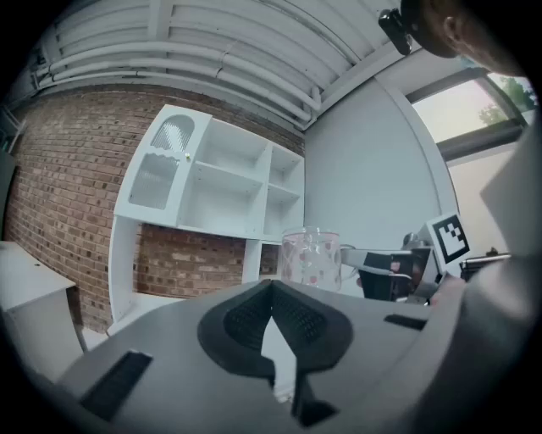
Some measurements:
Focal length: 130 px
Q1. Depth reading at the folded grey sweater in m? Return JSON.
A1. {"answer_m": null}

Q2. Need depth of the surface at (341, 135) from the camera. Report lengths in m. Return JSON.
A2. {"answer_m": 1.055}

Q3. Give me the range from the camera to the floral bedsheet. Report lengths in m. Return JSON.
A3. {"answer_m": null}

